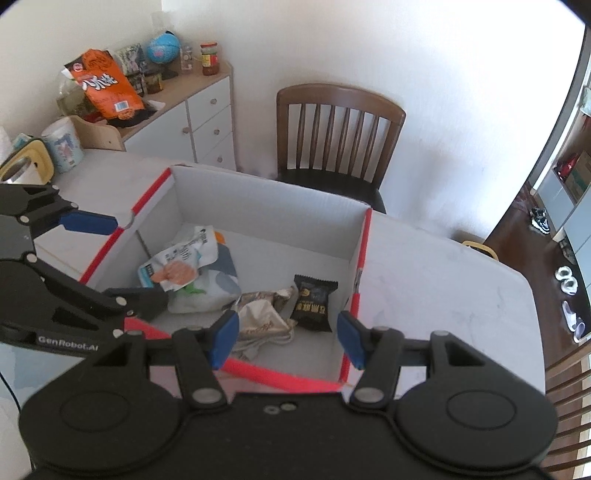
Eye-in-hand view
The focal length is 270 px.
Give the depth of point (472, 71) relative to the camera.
Around 60.9 cm
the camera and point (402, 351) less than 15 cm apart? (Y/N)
Y
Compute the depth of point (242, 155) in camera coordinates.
Around 123.1 cm
